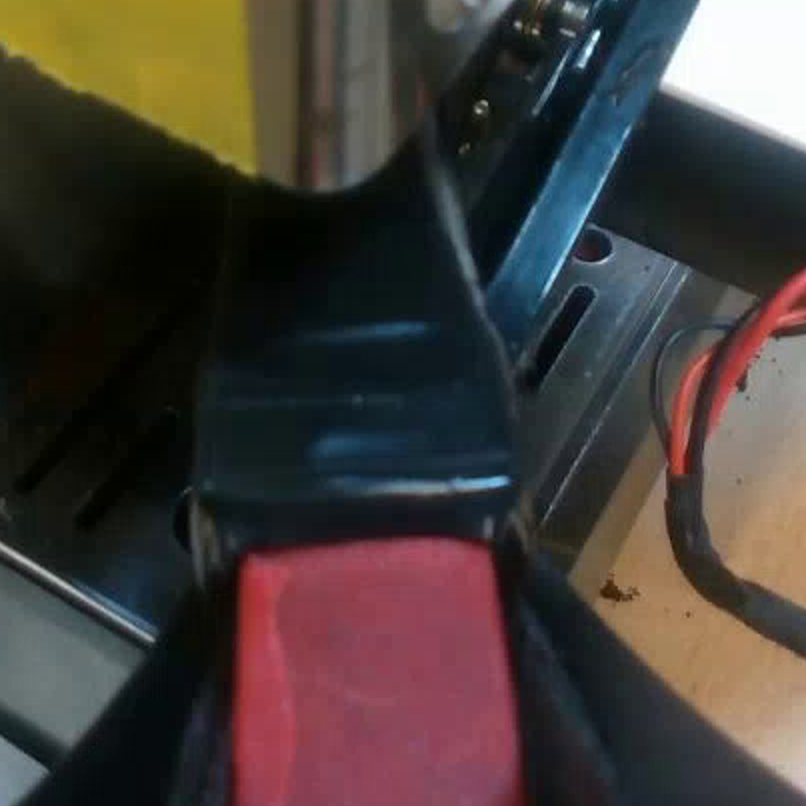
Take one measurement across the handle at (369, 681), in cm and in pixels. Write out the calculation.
Actual size ≈ 2.1 cm
Edges: (233, 681), (513, 681)
Size in the image = 513 - 233 = 280 px
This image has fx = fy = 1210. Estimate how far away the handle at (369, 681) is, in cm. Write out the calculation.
Distance from the camera = focal length · actual size / size in the image = 1210 · 2.1 / 280 = 9.1 cm
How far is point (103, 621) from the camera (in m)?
0.241
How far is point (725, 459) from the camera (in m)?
0.332
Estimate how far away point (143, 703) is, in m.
0.090
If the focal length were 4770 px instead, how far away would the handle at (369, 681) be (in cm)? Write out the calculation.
Distance from the camera = focal length · actual size / size in the image = 4770 · 2.1 / 280 = 35.8 cm
